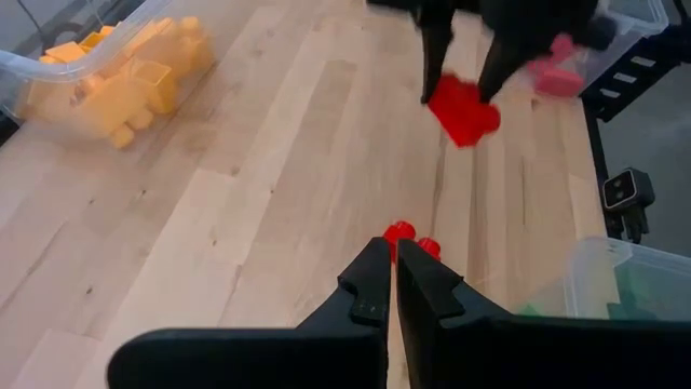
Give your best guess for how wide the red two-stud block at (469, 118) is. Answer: The width of the red two-stud block at (469, 118) is 3.8 centimeters.
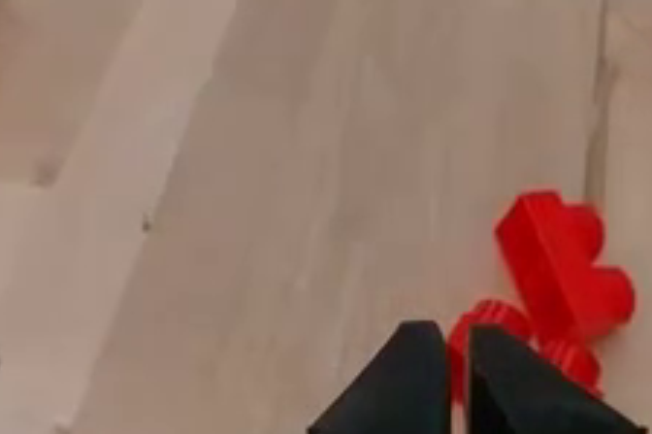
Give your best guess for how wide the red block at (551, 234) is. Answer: The width of the red block at (551, 234) is 4.0 centimeters.
